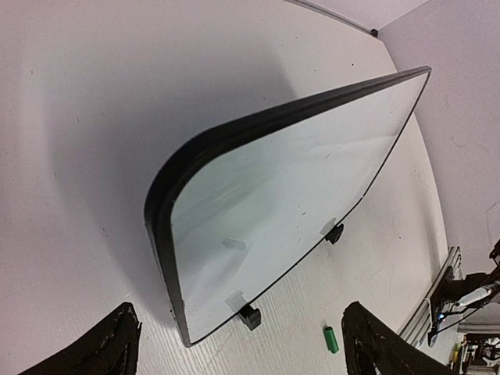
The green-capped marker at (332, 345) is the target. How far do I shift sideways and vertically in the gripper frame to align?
The gripper should go 0.121 meters to the right and 0.245 meters down.
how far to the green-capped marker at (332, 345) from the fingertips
The green-capped marker at (332, 345) is 0.297 meters away.
